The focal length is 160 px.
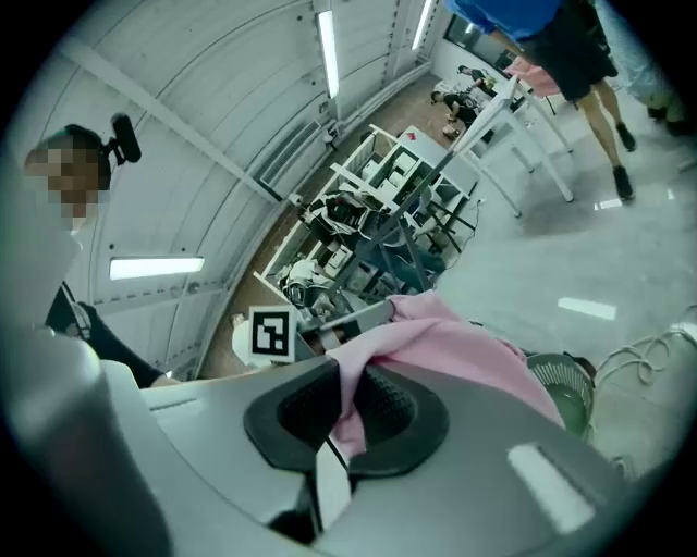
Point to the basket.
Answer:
(566, 375)

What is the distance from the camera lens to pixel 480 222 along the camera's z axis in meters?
1.550

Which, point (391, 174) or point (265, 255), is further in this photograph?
point (265, 255)

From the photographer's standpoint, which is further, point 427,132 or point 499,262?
point 427,132

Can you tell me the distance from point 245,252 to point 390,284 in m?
2.636

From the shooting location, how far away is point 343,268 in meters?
2.261

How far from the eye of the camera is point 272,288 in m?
2.278

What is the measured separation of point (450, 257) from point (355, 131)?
3.059 m

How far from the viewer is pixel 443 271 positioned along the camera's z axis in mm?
1743

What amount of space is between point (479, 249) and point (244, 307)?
3853mm

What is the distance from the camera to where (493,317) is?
2.660 ft

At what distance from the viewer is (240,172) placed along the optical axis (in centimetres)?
160.4

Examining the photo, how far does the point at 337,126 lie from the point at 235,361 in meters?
5.155

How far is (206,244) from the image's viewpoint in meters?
2.037

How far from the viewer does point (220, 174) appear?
1.536 m

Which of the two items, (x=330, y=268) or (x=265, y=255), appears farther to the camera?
(x=265, y=255)

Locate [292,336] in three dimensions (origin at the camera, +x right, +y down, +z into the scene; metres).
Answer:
(-0.065, 0.069, 0.172)

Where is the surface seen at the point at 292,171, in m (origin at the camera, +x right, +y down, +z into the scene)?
(-0.948, -1.673, 2.325)
